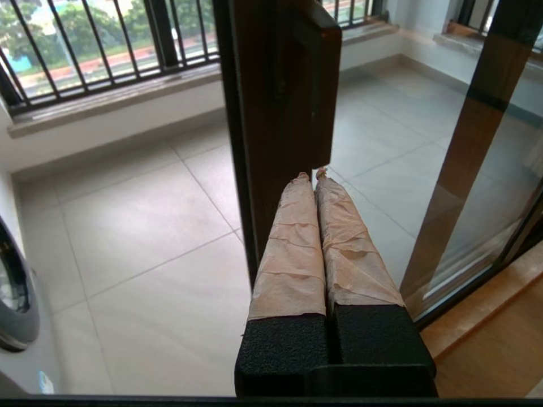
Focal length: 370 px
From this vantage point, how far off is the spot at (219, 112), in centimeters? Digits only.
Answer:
232.8
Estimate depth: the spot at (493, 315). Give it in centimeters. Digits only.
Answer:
116.9
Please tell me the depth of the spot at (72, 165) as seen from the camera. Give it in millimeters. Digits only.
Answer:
2113
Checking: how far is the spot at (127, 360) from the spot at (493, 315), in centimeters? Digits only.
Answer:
123.3
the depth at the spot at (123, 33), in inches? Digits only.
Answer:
81.2
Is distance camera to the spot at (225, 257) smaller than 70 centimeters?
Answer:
no
